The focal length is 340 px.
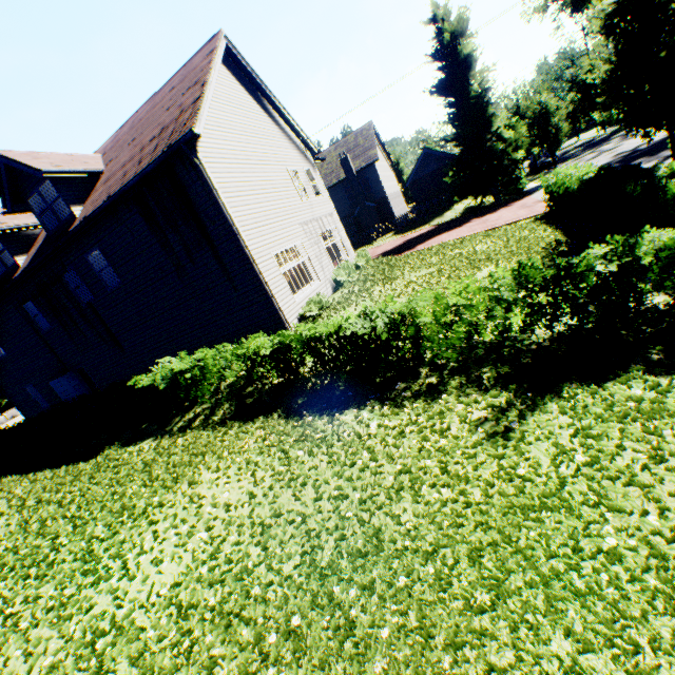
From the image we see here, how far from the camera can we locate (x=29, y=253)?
15844 mm

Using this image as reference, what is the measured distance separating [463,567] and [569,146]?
63719mm

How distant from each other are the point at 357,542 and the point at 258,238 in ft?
34.8

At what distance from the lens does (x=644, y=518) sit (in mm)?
3090

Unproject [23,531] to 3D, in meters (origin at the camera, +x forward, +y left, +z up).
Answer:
(6.64, 6.17, -3.81)

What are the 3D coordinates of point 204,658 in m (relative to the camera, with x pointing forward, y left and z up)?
(3.29, 1.30, -3.14)

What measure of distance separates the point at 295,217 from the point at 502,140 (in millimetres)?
19936

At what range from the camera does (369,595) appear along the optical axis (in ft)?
10.9

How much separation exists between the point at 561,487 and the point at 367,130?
136 feet

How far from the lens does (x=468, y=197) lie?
99.7 ft

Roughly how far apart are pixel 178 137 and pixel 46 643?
11782 millimetres

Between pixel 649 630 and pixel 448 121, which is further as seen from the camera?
pixel 448 121

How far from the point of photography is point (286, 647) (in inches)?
125

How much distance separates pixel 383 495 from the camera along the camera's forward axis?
4.43 meters

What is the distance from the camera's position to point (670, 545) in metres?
2.86

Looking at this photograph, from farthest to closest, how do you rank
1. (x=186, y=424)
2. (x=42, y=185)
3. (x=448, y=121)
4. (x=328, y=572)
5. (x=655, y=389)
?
(x=448, y=121) → (x=42, y=185) → (x=186, y=424) → (x=655, y=389) → (x=328, y=572)

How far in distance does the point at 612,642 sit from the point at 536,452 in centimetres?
198

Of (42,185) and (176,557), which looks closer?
(176,557)

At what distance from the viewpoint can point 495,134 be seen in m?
25.0

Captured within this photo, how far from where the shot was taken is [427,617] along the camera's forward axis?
2969 mm

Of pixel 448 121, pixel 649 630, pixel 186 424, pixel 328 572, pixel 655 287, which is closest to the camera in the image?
pixel 649 630

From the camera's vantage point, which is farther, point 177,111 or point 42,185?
point 42,185

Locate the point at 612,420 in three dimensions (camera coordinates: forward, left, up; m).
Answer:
(4.21, -3.43, -1.03)
